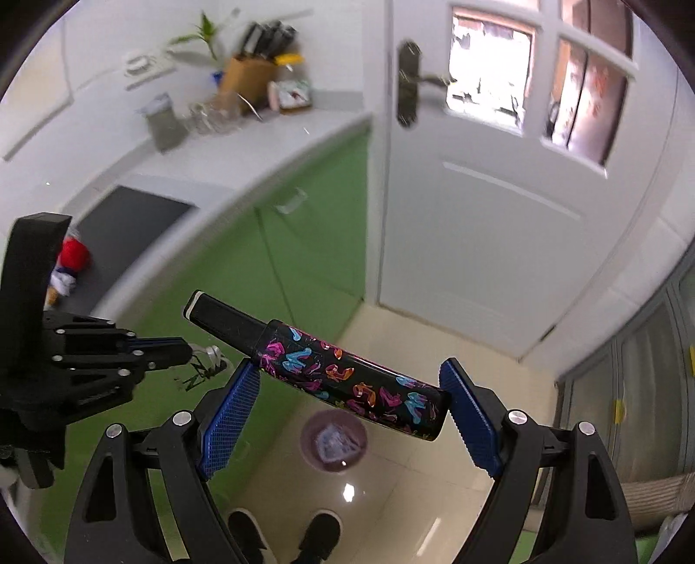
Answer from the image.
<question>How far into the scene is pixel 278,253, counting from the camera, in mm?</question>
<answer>approx. 488 mm</answer>
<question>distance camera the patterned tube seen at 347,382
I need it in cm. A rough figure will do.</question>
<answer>approx. 10 cm</answer>
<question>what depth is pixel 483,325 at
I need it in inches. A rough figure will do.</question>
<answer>approx. 38 in</answer>
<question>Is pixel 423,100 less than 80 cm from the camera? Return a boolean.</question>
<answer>true</answer>
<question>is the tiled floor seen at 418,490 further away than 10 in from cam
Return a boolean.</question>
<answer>true</answer>
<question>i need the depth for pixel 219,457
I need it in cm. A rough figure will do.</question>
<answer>approx. 7 cm</answer>
